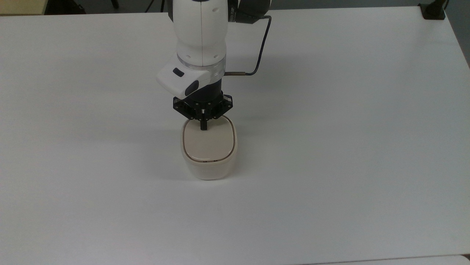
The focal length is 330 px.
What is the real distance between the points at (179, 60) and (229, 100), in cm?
16.2
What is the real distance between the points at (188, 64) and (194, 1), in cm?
11.6
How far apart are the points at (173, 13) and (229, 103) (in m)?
0.243
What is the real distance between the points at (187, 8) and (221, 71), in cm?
14.6
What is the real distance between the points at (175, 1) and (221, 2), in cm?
6.8
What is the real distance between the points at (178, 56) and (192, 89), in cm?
6.2
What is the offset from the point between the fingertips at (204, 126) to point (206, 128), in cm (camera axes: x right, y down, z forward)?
0.6, 0.5, -1.0
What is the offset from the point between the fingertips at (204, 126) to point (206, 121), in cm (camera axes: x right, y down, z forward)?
0.8, -1.1, -2.8
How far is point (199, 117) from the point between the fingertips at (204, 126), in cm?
5.2
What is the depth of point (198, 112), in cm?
69.4
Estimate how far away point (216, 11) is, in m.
0.481
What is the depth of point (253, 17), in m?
0.579
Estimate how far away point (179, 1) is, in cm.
47.2
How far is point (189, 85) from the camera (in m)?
0.555
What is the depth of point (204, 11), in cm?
47.2
